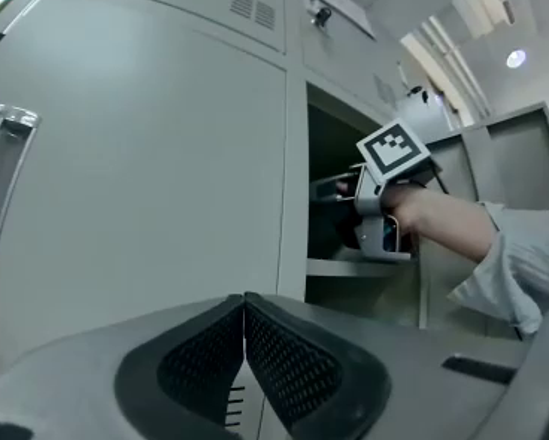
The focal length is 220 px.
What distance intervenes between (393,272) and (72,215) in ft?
1.435

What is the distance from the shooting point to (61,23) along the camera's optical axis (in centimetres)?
9.8

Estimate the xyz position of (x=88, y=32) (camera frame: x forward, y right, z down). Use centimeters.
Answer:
(11.4, -16.0, -16.4)

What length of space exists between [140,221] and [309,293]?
0.495 meters

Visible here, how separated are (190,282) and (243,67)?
0.212m

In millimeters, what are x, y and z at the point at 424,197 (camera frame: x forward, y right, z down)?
(251, 179, -22)

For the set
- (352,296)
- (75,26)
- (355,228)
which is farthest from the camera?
(352,296)

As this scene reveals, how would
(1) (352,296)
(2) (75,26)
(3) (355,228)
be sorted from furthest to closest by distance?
(1) (352,296) > (3) (355,228) > (2) (75,26)

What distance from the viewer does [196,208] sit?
15.8cm

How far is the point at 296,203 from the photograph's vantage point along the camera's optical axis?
0.210m

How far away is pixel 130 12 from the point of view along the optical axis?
0.136m

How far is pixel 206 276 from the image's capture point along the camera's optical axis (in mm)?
156

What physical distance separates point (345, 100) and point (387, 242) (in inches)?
7.77

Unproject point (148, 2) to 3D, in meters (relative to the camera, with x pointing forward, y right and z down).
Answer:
(0.147, -0.126, -0.230)

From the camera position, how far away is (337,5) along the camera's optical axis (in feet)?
1.230

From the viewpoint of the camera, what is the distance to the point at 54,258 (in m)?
0.101

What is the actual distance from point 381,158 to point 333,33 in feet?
0.903

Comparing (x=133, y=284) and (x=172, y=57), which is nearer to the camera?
(x=133, y=284)

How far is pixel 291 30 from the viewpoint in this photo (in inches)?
10.30

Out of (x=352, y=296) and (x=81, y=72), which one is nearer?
(x=81, y=72)

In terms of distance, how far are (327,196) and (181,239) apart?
204 millimetres

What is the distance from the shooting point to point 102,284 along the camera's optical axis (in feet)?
0.384

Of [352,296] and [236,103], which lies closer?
[236,103]
